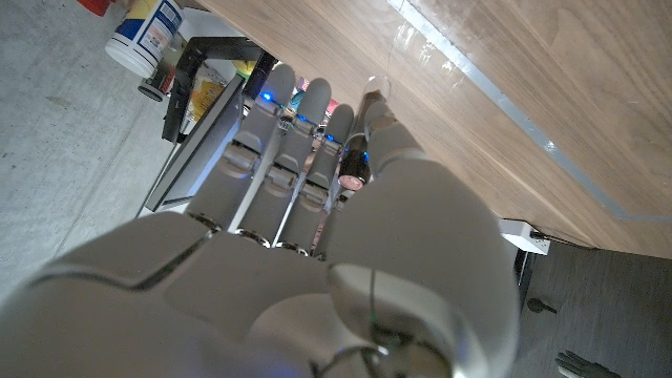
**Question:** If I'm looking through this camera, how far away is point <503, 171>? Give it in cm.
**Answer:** About 49 cm

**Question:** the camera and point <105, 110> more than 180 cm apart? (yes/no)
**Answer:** No

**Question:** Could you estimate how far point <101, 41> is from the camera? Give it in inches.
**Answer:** About 31 in

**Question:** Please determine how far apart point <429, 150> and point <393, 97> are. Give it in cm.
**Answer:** About 18 cm

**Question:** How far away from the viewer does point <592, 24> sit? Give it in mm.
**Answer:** About 220 mm

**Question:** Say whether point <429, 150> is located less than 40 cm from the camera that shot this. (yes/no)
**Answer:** No

